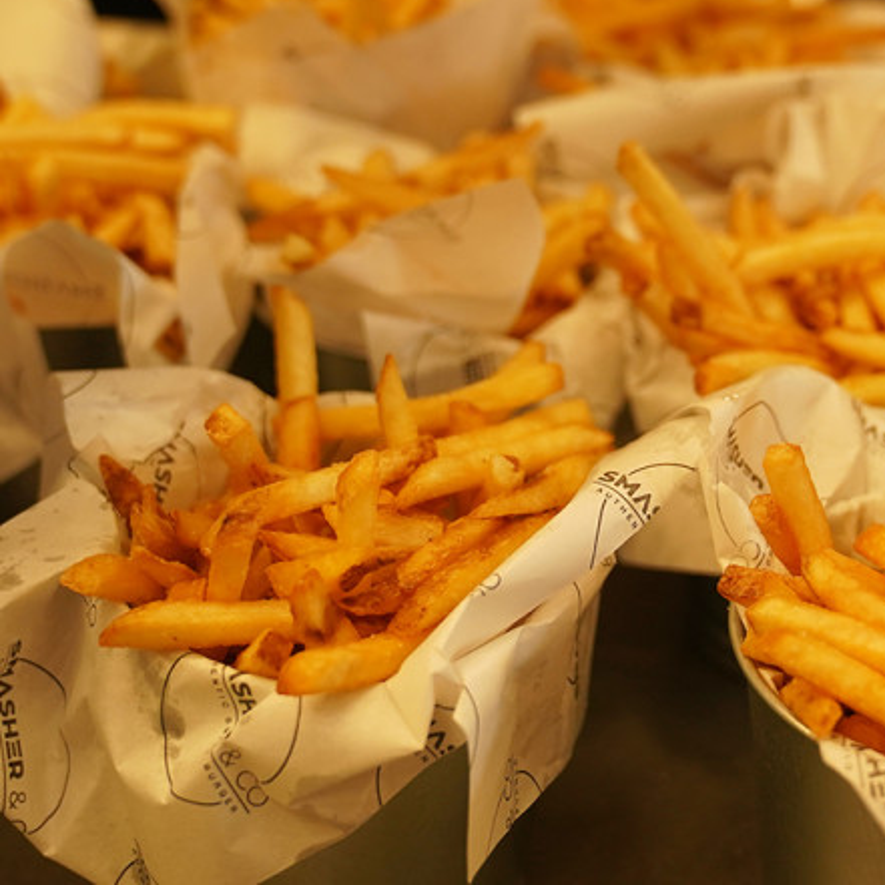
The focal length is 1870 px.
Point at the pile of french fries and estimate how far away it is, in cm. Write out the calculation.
Pixel: (344, 520)
Endpoints: (103, 633), (588, 416)
Span in pixels = sqrt((588 - 103)**2 + (633 - 416)**2) = 531 px
True span ~ 11.2 cm
Distance from the camera = focal length * true span / span in pixels = 1870 * 11.2 / 531 = 39.4 cm
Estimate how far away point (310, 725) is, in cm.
36.6
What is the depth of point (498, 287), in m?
0.49
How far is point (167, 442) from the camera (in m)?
0.43
